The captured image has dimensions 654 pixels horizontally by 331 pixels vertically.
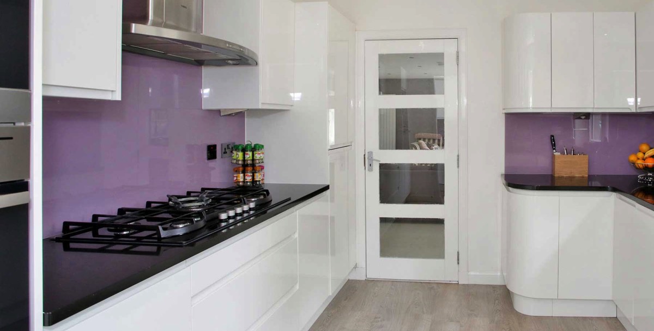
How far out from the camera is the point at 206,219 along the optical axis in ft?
7.50

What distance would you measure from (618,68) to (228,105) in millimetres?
2662

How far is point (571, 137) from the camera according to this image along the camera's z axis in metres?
4.36

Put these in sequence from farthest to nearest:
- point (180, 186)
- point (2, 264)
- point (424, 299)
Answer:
point (424, 299), point (180, 186), point (2, 264)

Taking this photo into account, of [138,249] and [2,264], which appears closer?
[2,264]

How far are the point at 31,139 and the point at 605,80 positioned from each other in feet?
12.5

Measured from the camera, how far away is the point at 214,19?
126 inches

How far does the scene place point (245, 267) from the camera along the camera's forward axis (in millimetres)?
2346

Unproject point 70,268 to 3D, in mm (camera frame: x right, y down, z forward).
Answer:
(-715, 286, 1617)

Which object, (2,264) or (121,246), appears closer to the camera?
(2,264)

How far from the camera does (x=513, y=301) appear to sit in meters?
4.01

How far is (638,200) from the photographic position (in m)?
3.15

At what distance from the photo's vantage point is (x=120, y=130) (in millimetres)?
2422

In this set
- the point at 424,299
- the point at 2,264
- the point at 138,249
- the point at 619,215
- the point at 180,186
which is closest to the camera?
the point at 2,264

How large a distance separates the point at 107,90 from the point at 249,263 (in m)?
0.95

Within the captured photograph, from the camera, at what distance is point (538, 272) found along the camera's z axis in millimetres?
3760

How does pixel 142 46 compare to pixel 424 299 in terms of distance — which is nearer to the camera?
pixel 142 46

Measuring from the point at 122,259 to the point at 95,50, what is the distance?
0.63m

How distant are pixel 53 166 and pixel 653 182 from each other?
138 inches

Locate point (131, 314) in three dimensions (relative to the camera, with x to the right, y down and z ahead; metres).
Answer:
(-0.52, 0.40, 1.55)

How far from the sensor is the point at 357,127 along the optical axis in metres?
4.66

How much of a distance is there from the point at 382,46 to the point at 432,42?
0.39 metres

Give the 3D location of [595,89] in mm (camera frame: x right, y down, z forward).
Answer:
(1842, -525, 3980)
